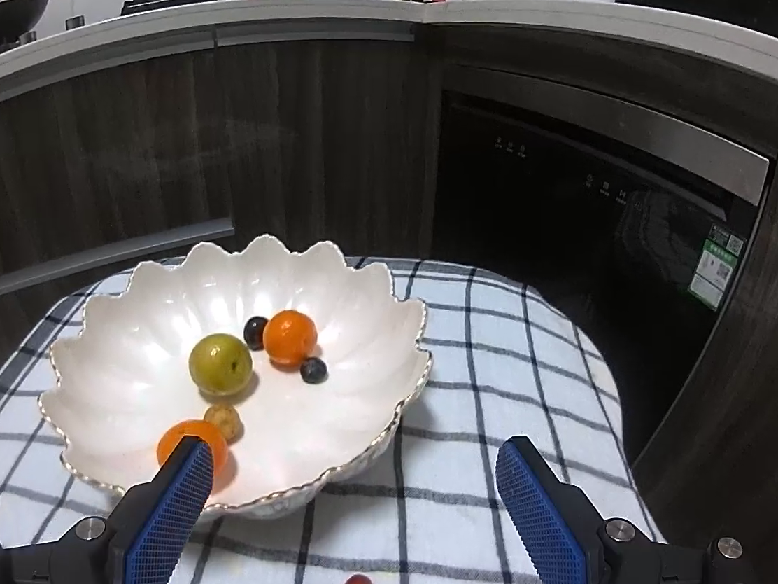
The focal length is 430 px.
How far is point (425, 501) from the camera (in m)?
0.26
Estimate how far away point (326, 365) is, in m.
0.36
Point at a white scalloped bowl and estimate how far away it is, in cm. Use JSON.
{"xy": [124, 386], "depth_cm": 31.8}
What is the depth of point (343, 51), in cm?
65.0
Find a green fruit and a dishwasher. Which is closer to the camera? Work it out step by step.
Green fruit: pixel (217, 360), depth ≈ 30.2 cm
Dishwasher: pixel (626, 211), depth ≈ 44.0 cm
Comparison: 30.2 < 44.0
Closer: green fruit
